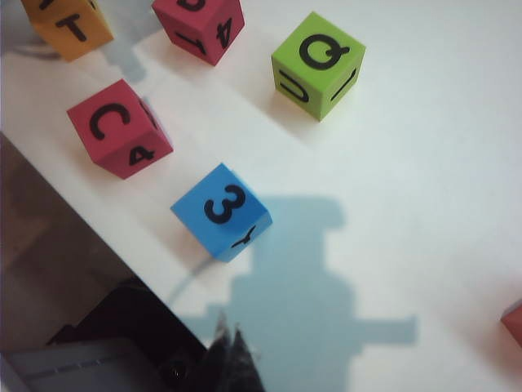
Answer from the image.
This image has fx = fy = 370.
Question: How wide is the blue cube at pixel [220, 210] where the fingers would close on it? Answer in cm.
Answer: around 4.9 cm

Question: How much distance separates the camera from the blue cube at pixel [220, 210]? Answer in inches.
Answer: around 10.2 in

